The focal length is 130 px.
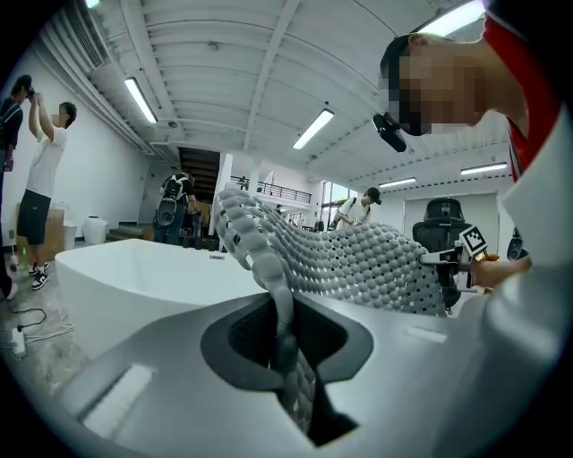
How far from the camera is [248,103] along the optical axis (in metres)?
2.596
